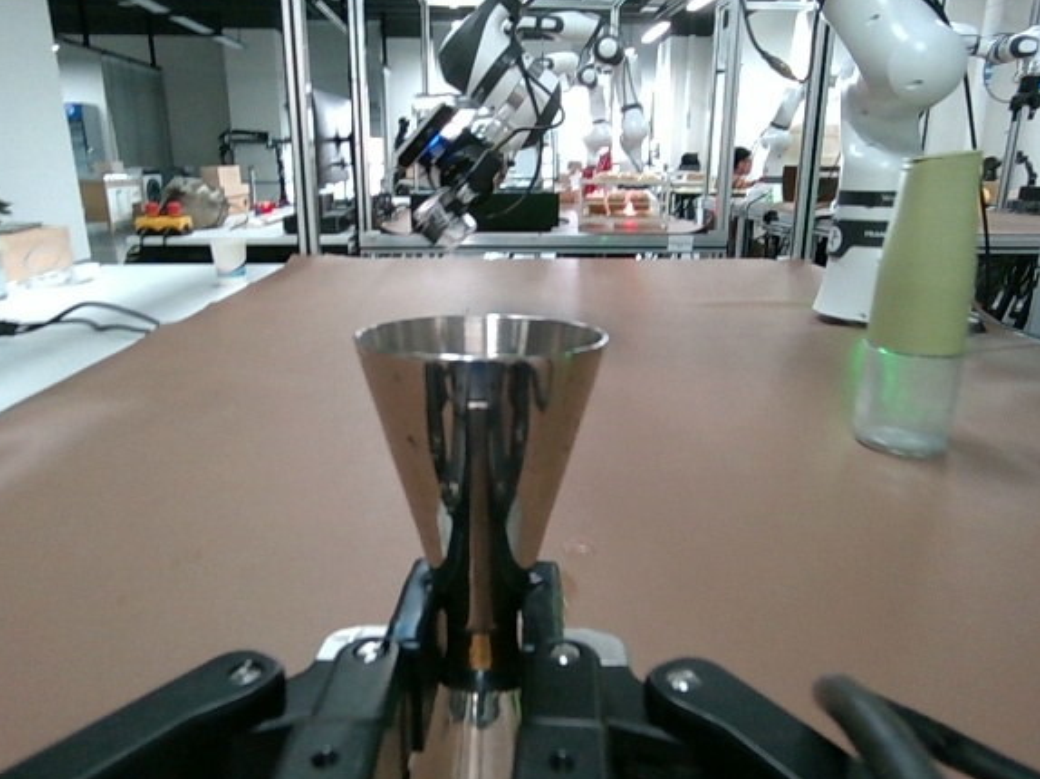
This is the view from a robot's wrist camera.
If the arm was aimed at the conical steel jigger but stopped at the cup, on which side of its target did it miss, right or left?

left

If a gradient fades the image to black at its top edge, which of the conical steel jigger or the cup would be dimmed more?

the cup

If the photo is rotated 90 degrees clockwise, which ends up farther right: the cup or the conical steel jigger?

the cup

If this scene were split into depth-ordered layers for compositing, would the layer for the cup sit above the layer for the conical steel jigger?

no

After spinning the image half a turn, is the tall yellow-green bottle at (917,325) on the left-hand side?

yes

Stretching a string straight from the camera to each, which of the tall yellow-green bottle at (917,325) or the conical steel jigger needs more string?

the tall yellow-green bottle

